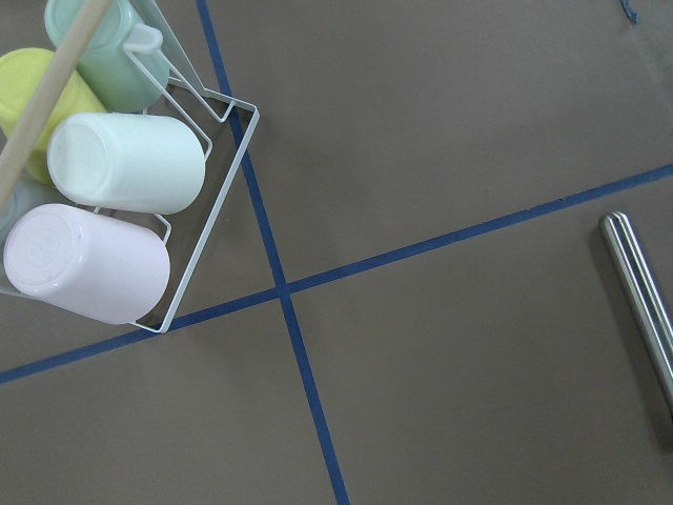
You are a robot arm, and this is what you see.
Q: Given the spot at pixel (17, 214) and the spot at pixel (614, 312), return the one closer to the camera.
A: spot at pixel (17, 214)
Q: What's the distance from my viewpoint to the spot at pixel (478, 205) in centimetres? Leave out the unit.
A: 44.6
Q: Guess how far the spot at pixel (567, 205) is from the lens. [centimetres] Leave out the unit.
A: 44.3
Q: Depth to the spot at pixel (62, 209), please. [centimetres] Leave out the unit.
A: 29.3
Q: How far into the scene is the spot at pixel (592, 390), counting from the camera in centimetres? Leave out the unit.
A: 41.1
